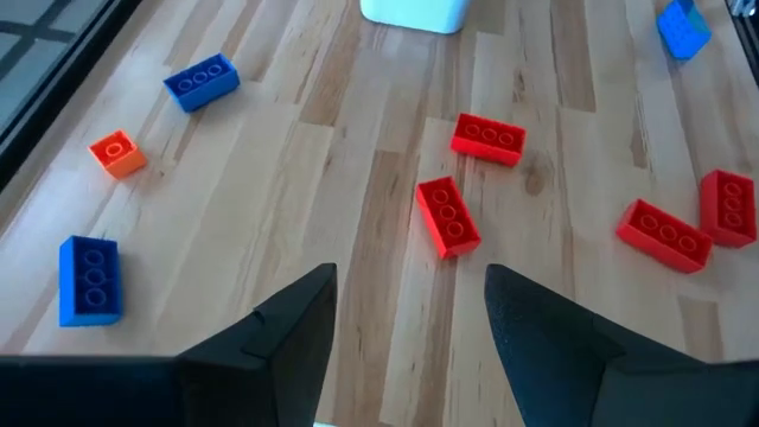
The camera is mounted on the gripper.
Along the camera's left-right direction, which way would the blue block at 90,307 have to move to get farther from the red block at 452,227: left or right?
left

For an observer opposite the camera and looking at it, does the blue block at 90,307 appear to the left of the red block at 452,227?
no

